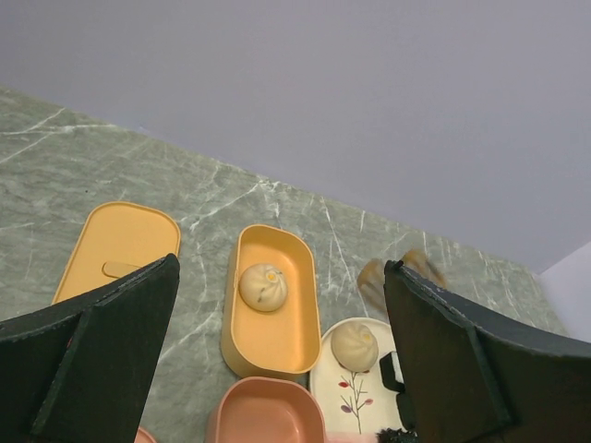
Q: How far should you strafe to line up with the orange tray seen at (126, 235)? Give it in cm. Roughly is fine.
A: 19 cm to the left
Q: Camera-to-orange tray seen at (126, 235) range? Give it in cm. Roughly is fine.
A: about 41 cm
